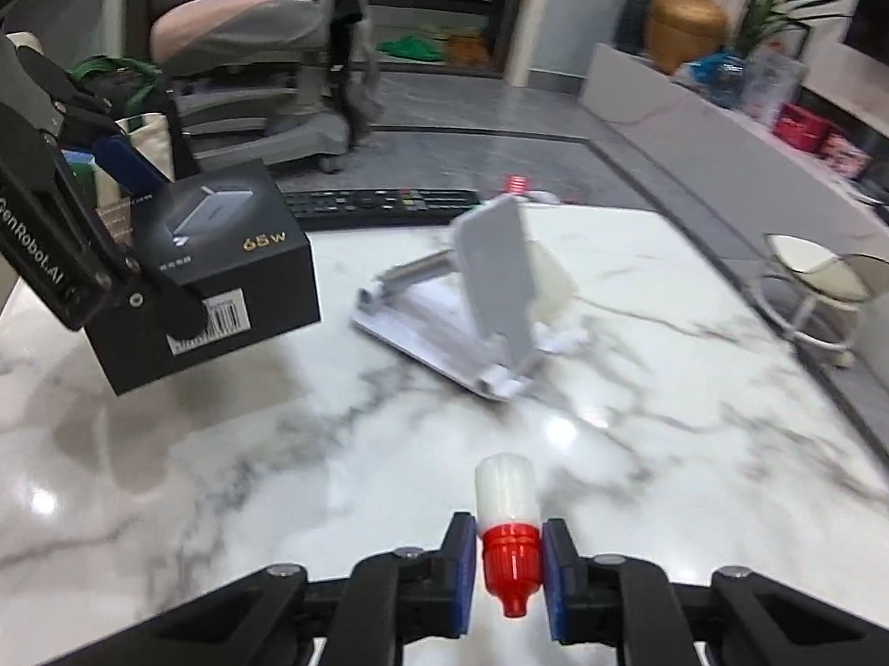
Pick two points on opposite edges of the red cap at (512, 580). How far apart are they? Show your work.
Real size: about 2.3 cm
Edges: (511, 523), (514, 617)
Apparent size = sqrt((514 - 511)^2 + (617 - 523)^2) = 94 px
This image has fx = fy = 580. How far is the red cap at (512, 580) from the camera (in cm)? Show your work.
Distance from the camera = focal length * real size / apparent size = 580 * 2.3 / 94 = 14.2 cm
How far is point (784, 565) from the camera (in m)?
0.284
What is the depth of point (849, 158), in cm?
146.3
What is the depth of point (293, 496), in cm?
25.5
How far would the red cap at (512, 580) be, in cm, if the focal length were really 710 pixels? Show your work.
Distance from the camera = focal length * real size / apparent size = 710 * 2.3 / 94 = 17.4 cm
